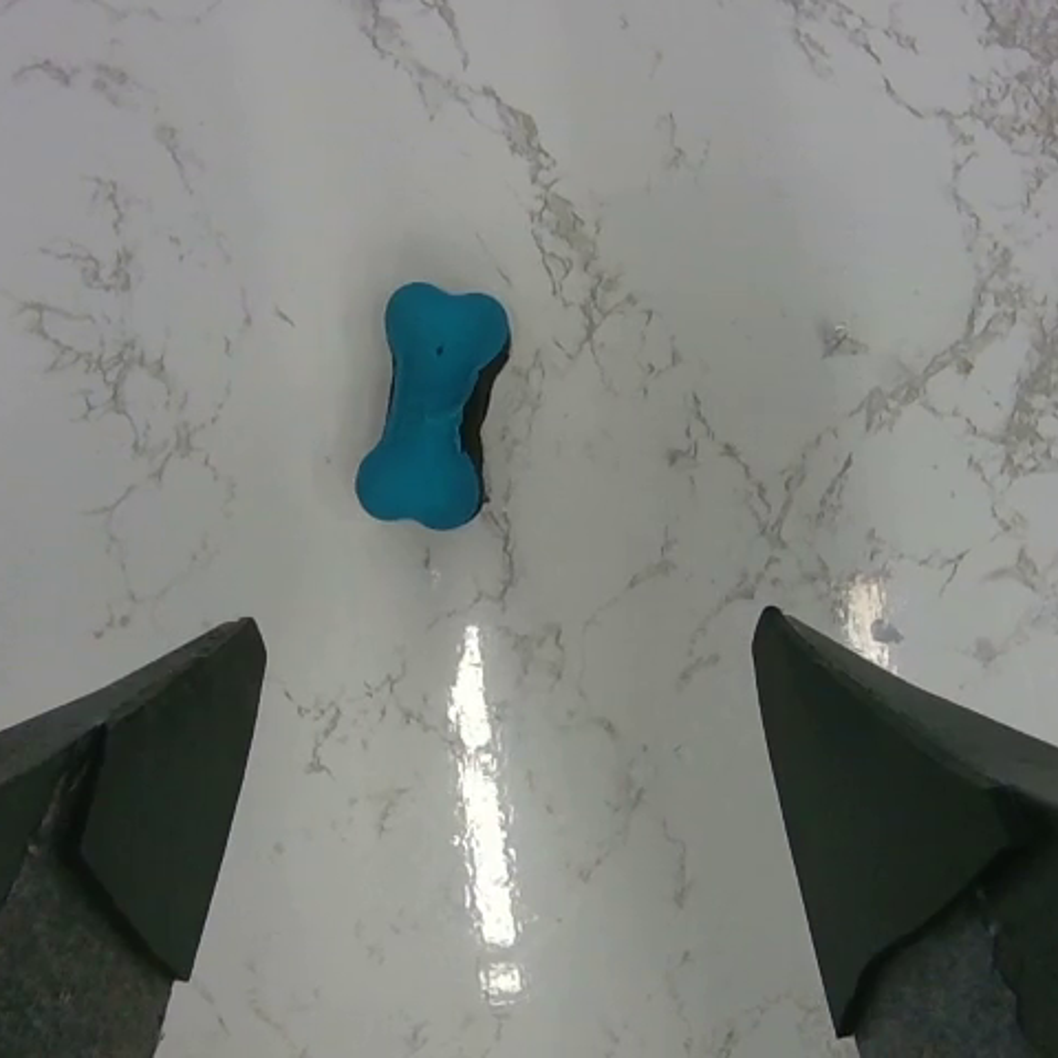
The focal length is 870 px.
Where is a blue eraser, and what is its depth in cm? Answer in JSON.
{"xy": [448, 340], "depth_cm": 25.9}
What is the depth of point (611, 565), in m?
0.279
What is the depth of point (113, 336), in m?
0.288
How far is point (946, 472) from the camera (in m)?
0.273
